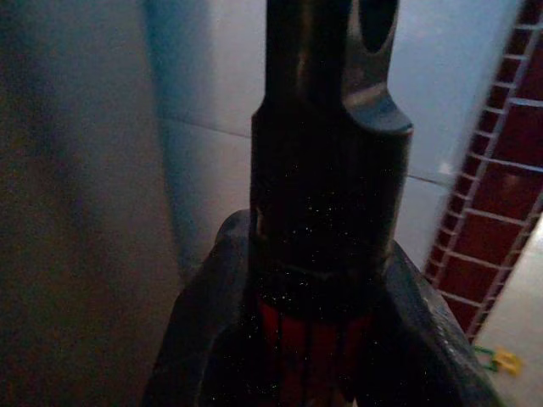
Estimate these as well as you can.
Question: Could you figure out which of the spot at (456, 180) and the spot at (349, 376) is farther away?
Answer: Farther: the spot at (456, 180)

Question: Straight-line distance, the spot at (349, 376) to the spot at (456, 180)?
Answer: Close to 11 in.

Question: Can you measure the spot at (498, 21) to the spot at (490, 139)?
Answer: Somewhere around 3 in.

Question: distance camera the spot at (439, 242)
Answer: That's 13 in.

